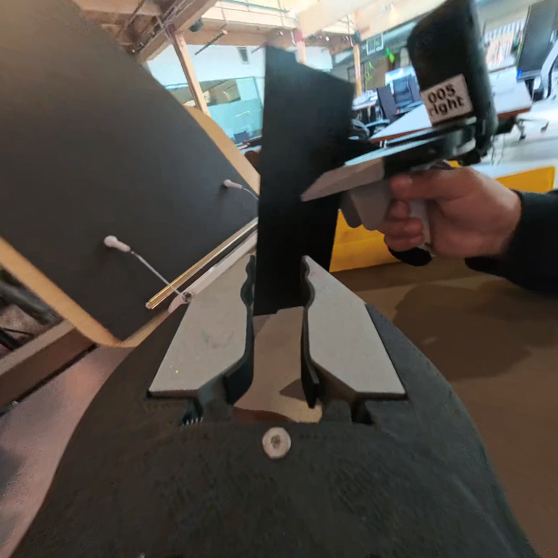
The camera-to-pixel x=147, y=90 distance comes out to 0.334 m.
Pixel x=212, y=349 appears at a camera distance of 0.075 m.
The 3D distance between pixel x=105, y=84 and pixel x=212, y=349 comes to 0.402 m.
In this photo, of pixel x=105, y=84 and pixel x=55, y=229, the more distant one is pixel x=105, y=84.
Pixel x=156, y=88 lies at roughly 0.345 m from the camera.
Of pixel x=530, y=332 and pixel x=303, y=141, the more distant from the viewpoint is pixel x=530, y=332.
